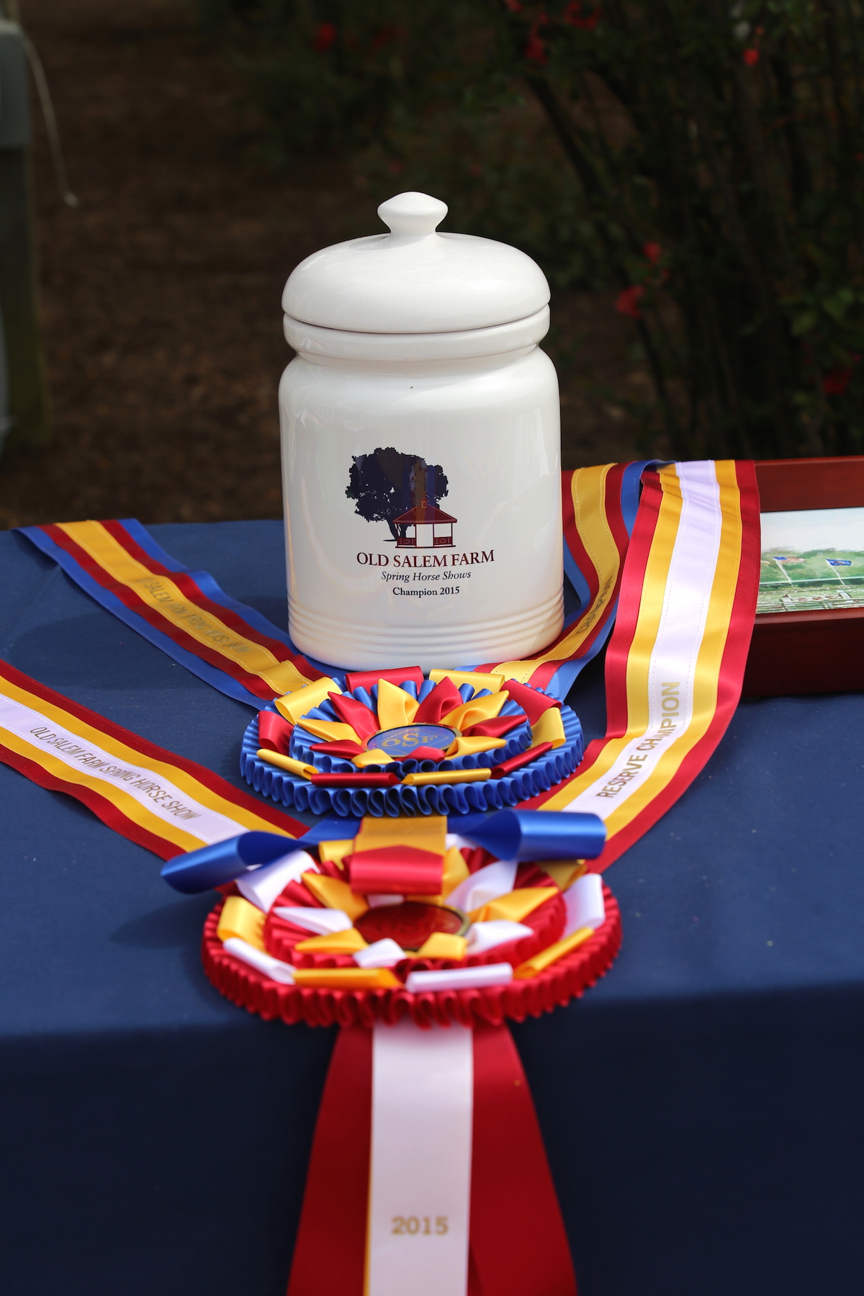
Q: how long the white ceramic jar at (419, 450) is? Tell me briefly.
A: It's about 265 mm long.
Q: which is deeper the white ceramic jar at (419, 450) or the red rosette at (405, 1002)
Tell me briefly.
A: Probably the white ceramic jar.
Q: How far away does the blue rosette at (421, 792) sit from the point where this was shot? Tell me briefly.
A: Its depth is about 1021 mm.
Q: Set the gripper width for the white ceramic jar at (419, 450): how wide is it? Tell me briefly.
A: Roughly 154 mm.
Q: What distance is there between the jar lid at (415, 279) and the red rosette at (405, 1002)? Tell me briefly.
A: 413 mm or so.
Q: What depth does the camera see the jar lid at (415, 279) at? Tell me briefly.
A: Roughly 1086 mm.
